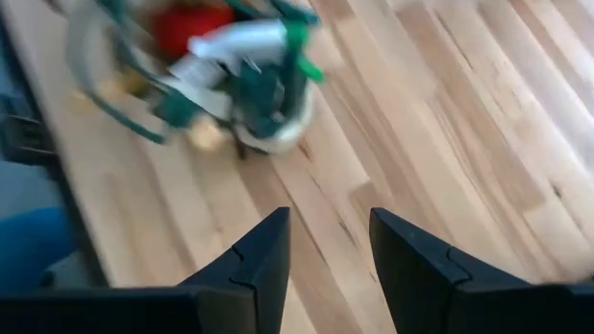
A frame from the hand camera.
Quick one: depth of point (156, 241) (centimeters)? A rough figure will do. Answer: 37cm.
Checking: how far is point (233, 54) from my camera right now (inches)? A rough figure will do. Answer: 9in.
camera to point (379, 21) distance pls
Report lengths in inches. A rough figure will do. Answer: 16in.
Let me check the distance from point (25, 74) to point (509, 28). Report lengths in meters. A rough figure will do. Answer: 0.63m.
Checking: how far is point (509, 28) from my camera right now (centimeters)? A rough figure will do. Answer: 38cm.
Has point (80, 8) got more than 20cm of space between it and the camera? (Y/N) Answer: Y.
